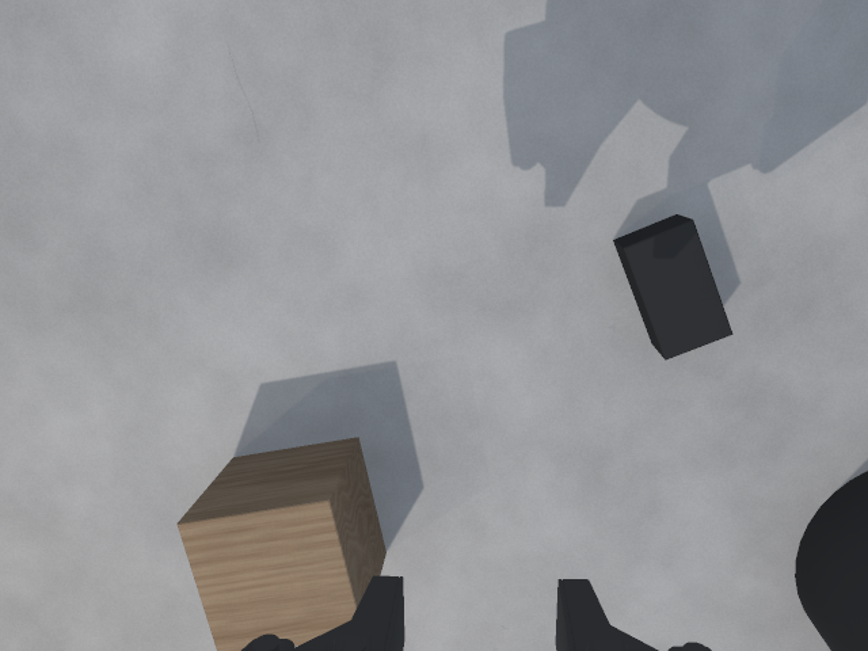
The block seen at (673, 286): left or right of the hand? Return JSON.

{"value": "right"}

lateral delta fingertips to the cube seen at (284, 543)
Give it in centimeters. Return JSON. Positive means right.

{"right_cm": -6.4}

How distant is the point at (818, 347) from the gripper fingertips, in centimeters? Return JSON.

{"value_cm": 17.6}

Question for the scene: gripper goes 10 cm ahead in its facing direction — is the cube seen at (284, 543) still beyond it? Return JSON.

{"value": false}

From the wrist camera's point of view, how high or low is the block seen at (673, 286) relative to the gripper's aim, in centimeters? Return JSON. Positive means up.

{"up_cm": 4.8}

